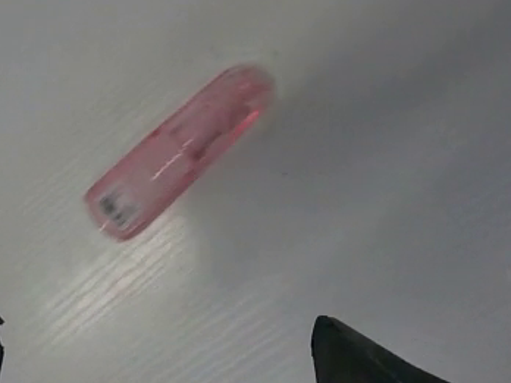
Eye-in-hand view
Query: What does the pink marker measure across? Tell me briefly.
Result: Measured across, the pink marker comes to 24 millimetres.
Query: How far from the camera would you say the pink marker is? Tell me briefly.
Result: The estimated depth of the pink marker from the camera is 224 millimetres.
